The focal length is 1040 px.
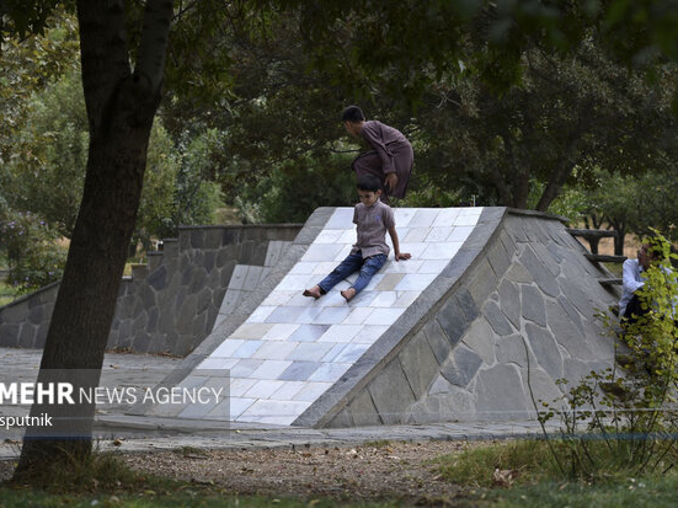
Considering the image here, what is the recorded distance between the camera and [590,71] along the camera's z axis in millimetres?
20159

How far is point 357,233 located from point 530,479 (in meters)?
6.12

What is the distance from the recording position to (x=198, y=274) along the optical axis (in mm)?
16546

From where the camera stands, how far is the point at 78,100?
40.3 metres

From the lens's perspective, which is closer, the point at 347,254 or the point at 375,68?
the point at 375,68

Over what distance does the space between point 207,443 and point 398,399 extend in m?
2.37

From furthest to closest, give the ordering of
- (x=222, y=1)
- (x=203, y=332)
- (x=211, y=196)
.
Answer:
(x=211, y=196)
(x=203, y=332)
(x=222, y=1)

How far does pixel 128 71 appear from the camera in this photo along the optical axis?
6.09m

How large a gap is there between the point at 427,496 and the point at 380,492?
0.49 meters

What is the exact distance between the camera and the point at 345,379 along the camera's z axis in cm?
935

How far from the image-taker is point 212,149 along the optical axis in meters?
25.2

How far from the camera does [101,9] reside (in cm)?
602

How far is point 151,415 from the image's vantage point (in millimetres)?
9538

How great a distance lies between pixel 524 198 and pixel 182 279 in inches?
403

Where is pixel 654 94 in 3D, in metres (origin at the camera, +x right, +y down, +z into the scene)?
(6.07, -3.08, 19.99)

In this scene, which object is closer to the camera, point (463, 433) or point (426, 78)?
point (426, 78)

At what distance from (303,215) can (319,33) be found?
130 feet

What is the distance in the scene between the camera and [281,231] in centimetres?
1560

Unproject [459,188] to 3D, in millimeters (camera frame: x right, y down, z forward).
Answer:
(3259, -1762, 28018)

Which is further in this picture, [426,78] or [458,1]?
[426,78]

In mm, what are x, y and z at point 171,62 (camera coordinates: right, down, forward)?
(-1256, -1440, 7777)

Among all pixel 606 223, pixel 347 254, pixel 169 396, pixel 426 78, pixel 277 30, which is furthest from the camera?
pixel 606 223

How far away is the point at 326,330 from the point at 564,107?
12741 mm
